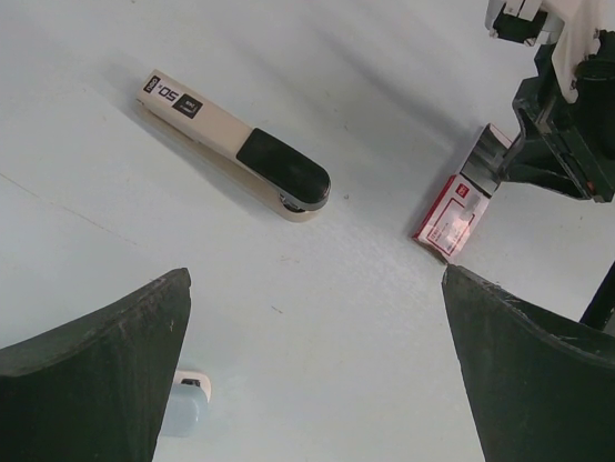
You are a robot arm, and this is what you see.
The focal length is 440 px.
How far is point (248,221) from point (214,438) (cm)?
16.1
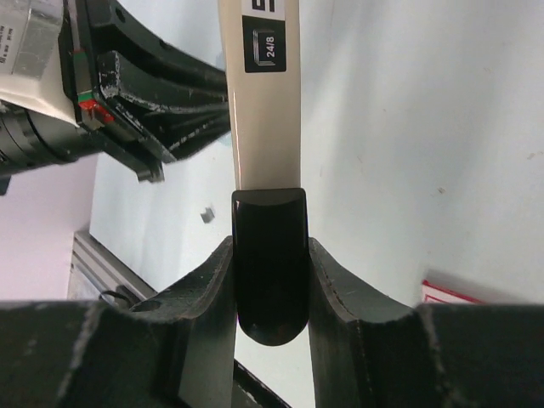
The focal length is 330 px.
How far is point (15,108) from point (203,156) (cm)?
23.5
